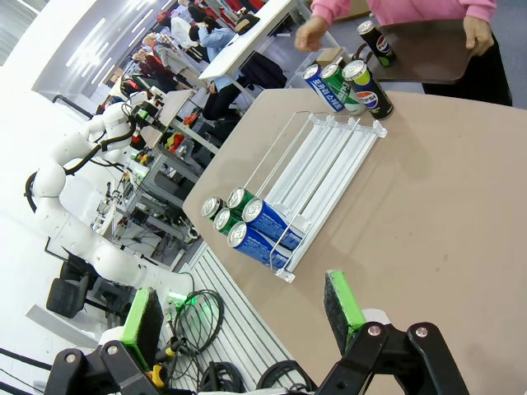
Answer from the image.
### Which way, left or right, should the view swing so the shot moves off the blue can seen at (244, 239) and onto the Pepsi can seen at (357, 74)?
right

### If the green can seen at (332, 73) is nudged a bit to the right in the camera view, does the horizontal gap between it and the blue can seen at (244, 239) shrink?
no

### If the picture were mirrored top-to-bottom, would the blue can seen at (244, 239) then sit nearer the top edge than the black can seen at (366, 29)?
yes

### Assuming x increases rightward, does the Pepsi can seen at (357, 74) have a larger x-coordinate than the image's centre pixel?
yes

